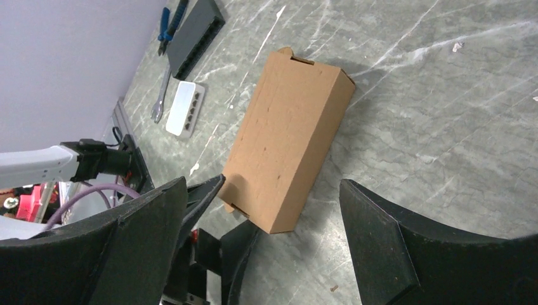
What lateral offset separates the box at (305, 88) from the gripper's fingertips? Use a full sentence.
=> Laterally, the box lies away from the gripper tips by 3.8 cm right.
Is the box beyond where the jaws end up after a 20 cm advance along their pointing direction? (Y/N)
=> N
